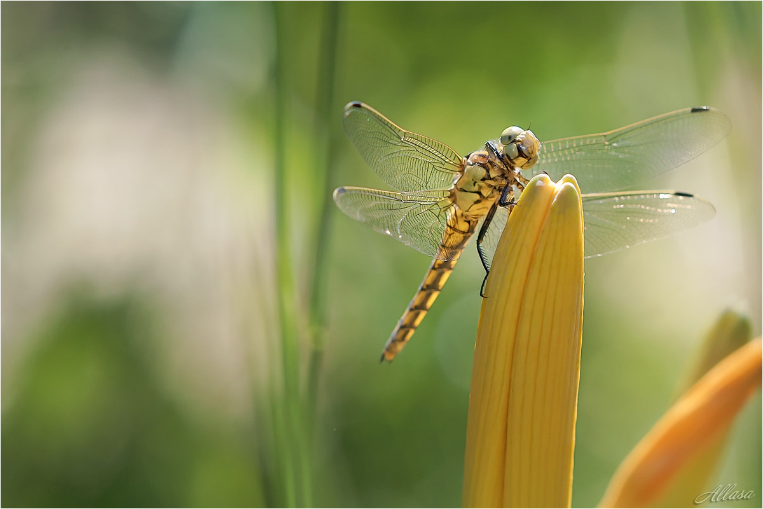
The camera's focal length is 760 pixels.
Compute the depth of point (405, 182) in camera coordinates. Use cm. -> 12.6
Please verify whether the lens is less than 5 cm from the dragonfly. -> no
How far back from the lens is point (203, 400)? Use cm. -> 13.3
